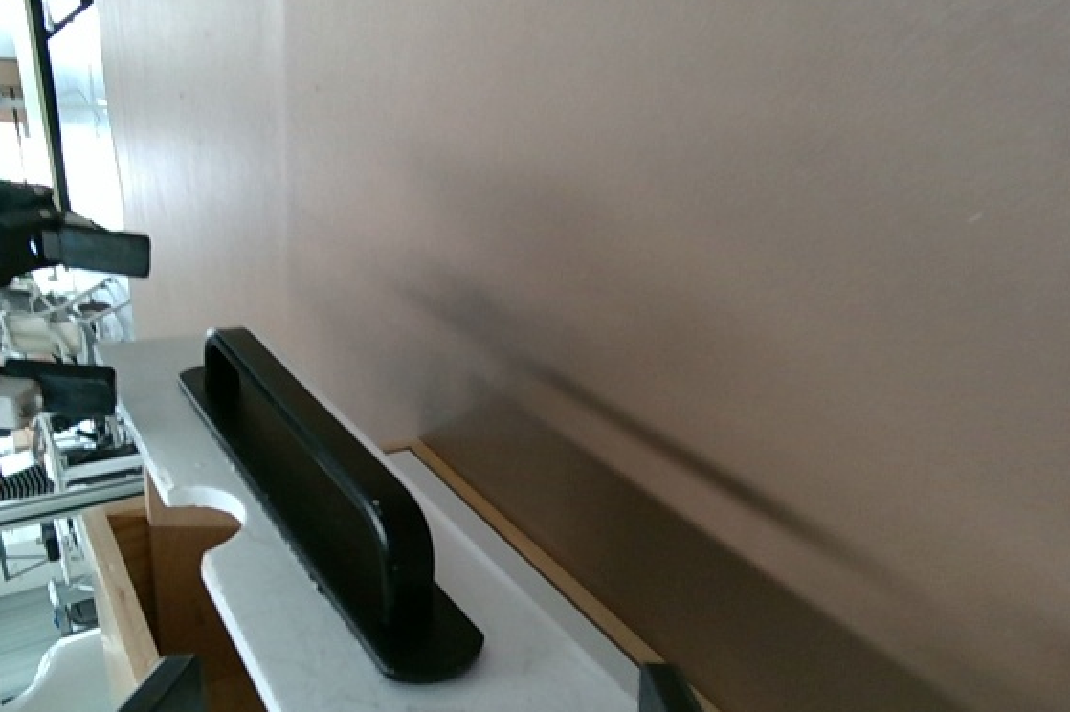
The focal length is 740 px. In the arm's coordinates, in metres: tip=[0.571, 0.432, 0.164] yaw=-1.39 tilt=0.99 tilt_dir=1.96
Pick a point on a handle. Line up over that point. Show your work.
Handle: pixel (318, 500)
Spot straight below the gripper: (831, 502)
Offset right in the image ≈ -0.088 m
Offset up in the image ≈ 0.007 m
Image right, in the arm's axes = (cos(yaw), sin(yaw)) = (cos(-1.39), sin(-1.39)) = (0.180, -0.984)
Image up, in the arm's axes = (-sin(yaw), cos(yaw)) = (0.984, 0.180)
Move = offset right × image right + offset up × image up = -0.088 × (0.180, -0.984) + 0.007 × (0.984, 0.180) = (-0.009, 0.088) m
New position = tip + move = (0.571, 0.432) + (-0.009, 0.088) = (0.562, 0.520) m
Distance to move = √((-0.009)² + 0.088²) = 0.088 m
Lined up already (within 0.02 m)? 0.088 ≥ 0.02, so no
